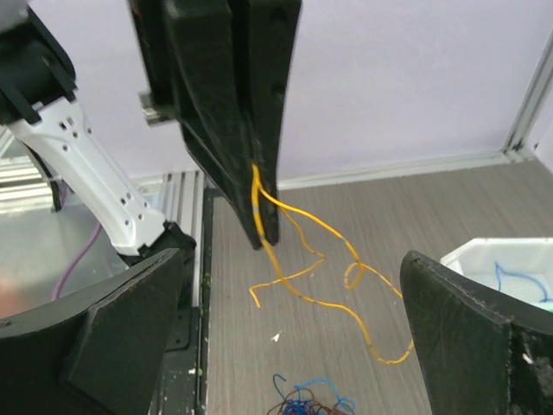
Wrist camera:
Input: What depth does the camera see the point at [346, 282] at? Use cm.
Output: 60.2 cm
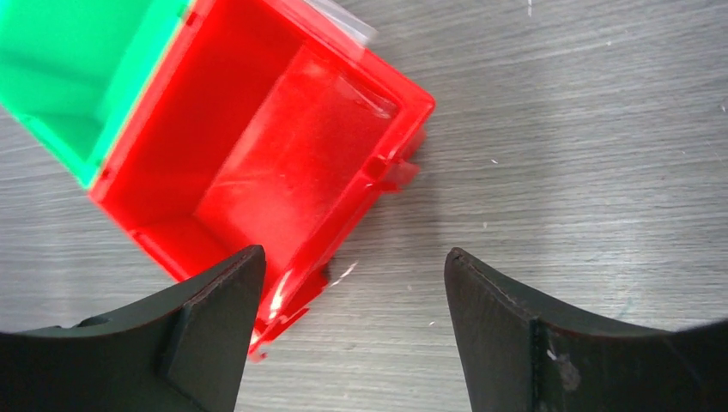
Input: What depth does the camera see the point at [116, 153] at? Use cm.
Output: 18.8 cm
